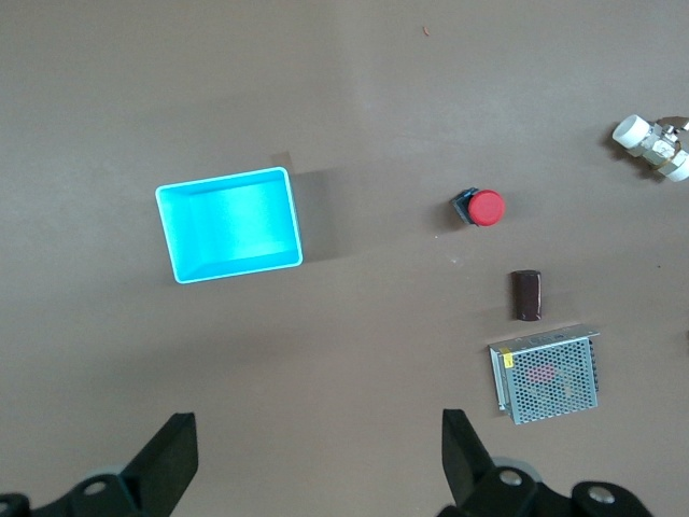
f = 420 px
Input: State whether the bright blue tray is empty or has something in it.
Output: The tray is empty.
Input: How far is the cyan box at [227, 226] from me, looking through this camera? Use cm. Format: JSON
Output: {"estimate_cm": 52.1}
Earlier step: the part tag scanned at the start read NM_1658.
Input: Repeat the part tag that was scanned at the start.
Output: The part tag read NM_1658.
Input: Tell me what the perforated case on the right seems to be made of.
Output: It seems to be made of metal.
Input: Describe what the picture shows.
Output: A gripper's black fingers reach in over a plain grey-brown surface holding a bright blue tray, a red-topped button, a dark cylinder, a perforated metal case and a fitting with white caps.
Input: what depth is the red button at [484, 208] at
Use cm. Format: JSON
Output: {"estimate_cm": 44.4}
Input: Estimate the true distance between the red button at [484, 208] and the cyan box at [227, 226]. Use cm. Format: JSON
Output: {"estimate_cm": 30.6}
